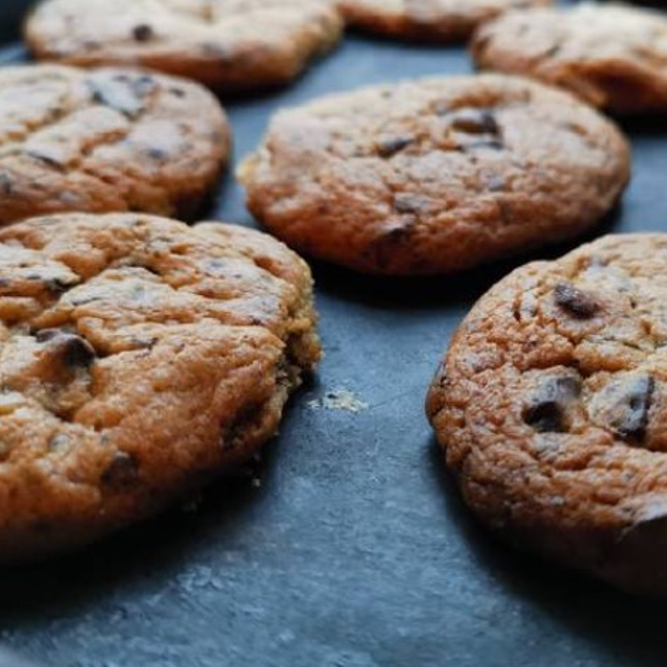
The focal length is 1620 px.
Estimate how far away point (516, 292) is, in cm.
23.5
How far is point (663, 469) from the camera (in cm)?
20.4
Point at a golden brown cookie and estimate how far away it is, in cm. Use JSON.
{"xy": [433, 173], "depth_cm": 26.4}
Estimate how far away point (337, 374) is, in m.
0.238
